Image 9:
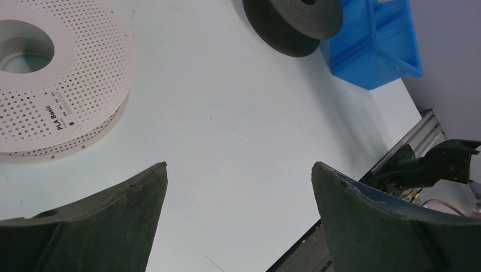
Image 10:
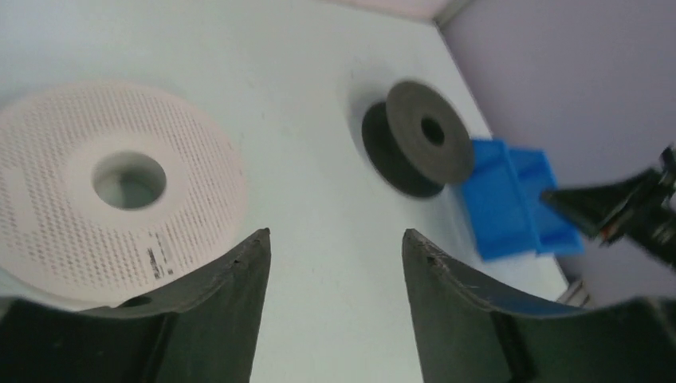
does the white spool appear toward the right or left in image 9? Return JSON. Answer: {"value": "left"}
